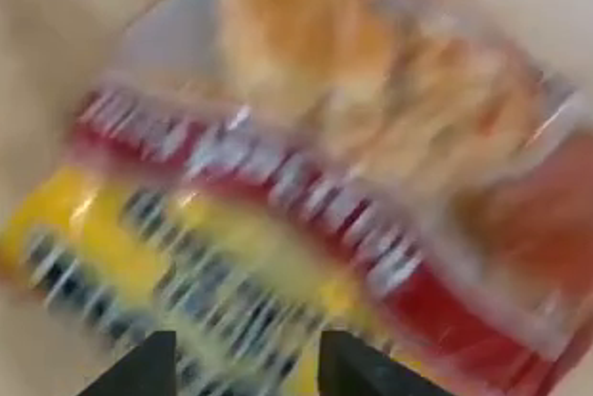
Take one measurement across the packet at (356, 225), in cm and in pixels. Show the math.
Physical size ≈ 11.5 cm
Edge pixels: (113, 64), (569, 366)
Size in pixels = √((569 − 113)² + (366 − 64)²) = 547 px
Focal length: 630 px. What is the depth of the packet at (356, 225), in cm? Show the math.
Distance = focal length × physical size / size in pixels = 630 × 11.5 / 547 = 13.2 cm
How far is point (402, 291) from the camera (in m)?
0.127
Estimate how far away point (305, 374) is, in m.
0.130
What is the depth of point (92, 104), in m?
0.138
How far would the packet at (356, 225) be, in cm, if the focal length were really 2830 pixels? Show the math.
Distance = focal length × physical size / size in pixels = 2830 × 11.5 / 547 = 59.5 cm
